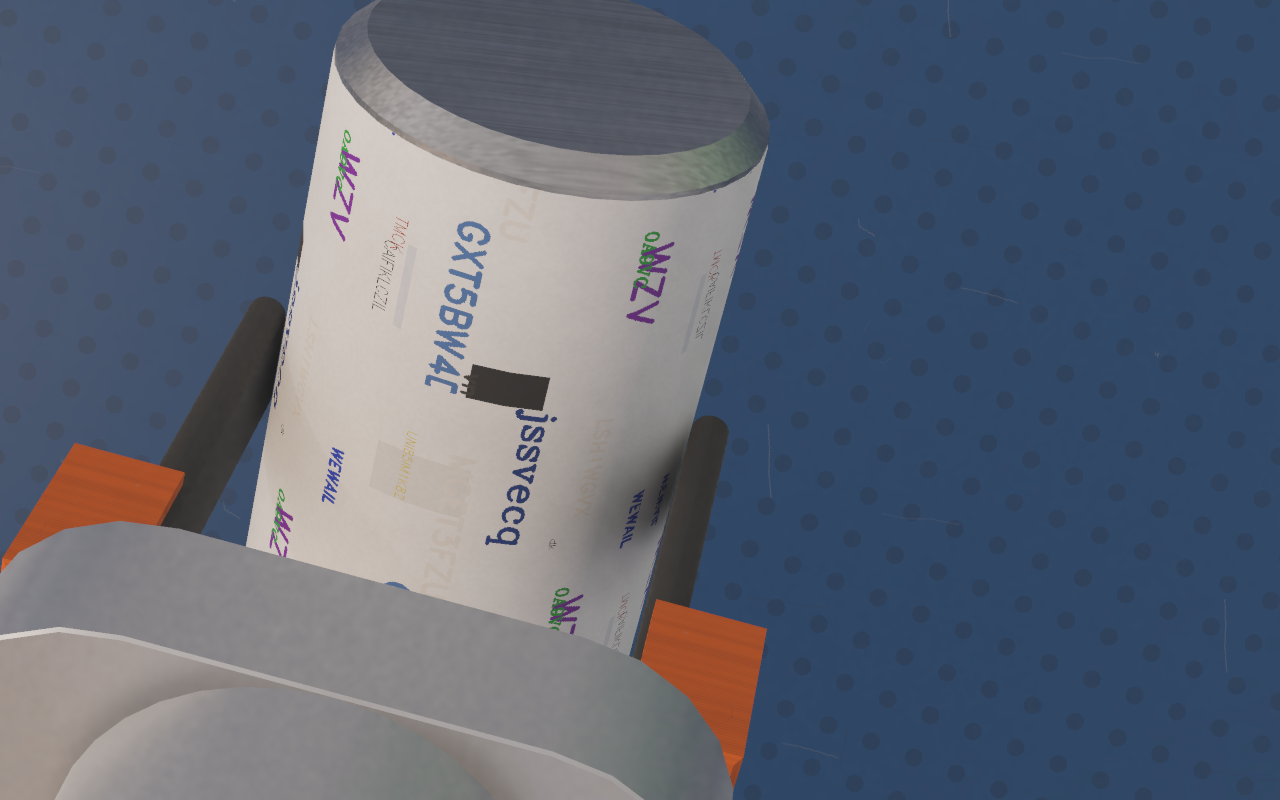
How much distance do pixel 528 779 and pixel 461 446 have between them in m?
0.090

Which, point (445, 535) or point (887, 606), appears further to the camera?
point (887, 606)

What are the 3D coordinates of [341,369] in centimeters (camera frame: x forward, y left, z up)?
(40.9, 4.4, 0.5)

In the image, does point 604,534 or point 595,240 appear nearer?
point 595,240

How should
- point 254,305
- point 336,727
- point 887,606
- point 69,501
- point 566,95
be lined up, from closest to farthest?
point 336,727, point 69,501, point 566,95, point 254,305, point 887,606

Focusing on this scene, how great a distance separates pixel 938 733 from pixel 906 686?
0.092ft

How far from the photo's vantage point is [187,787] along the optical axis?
0.998 feet

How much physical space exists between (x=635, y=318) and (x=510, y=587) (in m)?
0.049

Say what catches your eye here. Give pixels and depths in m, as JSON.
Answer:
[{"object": "can", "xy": [507, 303], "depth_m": 0.392}]

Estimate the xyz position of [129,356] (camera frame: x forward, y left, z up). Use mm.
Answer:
(1338, 248, 21)

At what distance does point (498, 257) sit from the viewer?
388mm

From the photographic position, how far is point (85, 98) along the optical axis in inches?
52.34

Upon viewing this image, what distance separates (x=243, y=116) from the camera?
133.0 centimetres

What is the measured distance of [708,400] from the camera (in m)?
1.339

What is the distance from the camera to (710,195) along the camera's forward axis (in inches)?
15.51

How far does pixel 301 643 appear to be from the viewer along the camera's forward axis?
12.97 inches

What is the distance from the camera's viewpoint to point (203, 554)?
0.340m

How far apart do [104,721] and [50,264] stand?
103.5 centimetres
